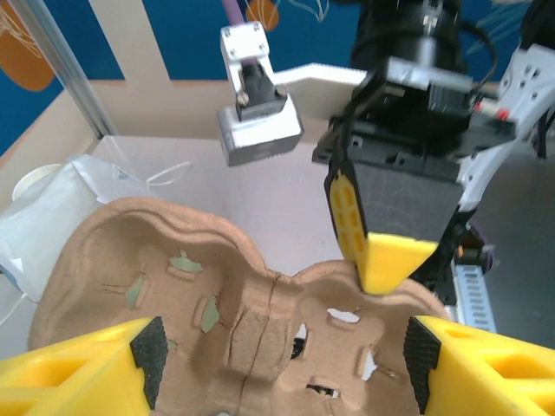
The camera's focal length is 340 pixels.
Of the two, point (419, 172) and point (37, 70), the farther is point (37, 70).
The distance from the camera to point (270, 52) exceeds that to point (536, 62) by 31.4 centimeters.
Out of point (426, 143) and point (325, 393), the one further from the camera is point (325, 393).
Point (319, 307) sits 20.0 centimeters from the camera.
